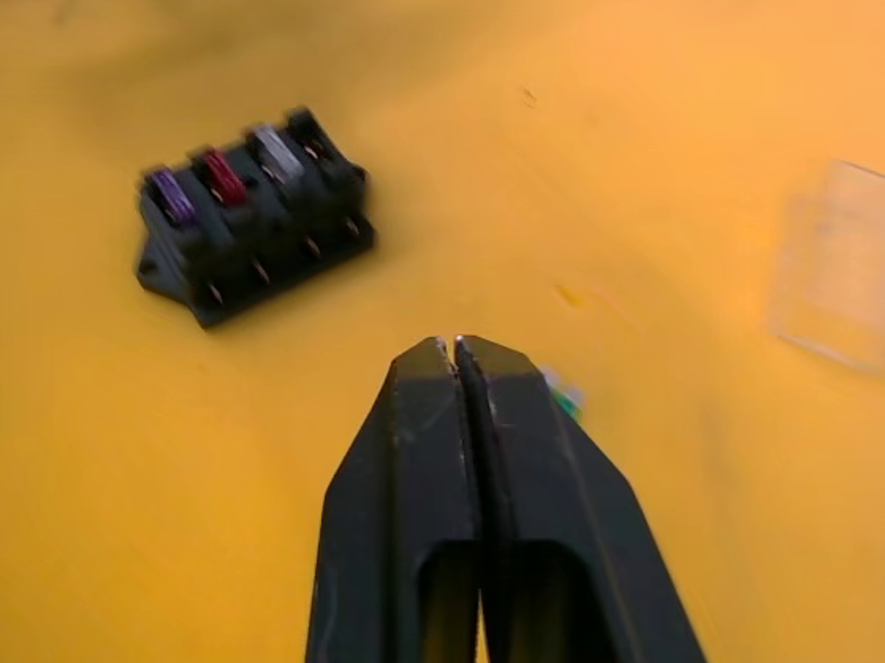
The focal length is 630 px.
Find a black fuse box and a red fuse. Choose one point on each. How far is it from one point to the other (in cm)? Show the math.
Black fuse box: at (244, 222), depth ≈ 17.9 cm
Red fuse: at (227, 184), depth ≈ 18.1 cm
Offset across the image ≈ 1.3 cm
Depth offset = 18.1 - 17.9 = 0.2 cm
Straight-line distance = √(offset across the image² + depth offset²) = √(1.3² + 0.2²) = 1.3 cm
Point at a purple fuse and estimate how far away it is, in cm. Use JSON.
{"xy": [181, 211], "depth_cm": 17.6}
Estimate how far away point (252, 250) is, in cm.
18.7
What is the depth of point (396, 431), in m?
0.07
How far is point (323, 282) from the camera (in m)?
0.21
